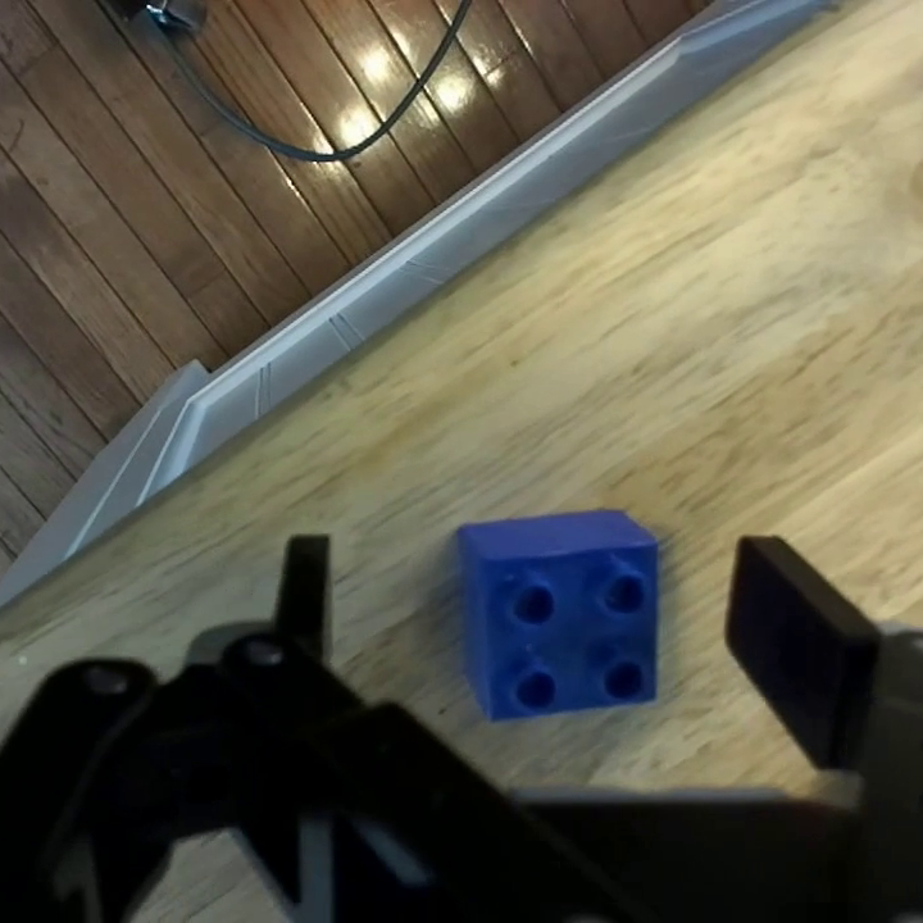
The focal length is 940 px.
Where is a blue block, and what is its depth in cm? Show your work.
Location: (559, 630)
Opposite edges: (554, 515), (572, 712)
Span in pixels = √((572 − 554)² + (712 − 515)²) = 198 px
Real span ≈ 3.5 cm
Distance from the camera = focal length × real span ÷ span in pixels = 940 × 3.5 ÷ 198 = 16.6 cm
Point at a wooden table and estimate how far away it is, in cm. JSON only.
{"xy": [818, 385], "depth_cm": 17.9}
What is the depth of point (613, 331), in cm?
17.3
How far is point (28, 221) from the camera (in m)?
1.01
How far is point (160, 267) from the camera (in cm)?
103.2
